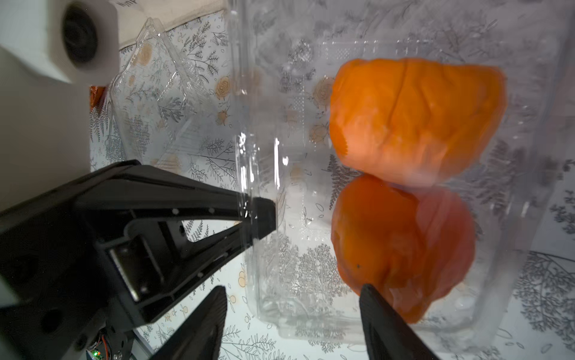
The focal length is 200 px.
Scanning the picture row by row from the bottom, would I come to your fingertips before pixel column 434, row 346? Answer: no
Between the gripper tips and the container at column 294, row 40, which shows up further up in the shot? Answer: the container at column 294, row 40
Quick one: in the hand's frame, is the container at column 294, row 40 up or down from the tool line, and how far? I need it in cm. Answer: up by 11.8
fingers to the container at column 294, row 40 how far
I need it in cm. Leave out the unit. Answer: 23.4
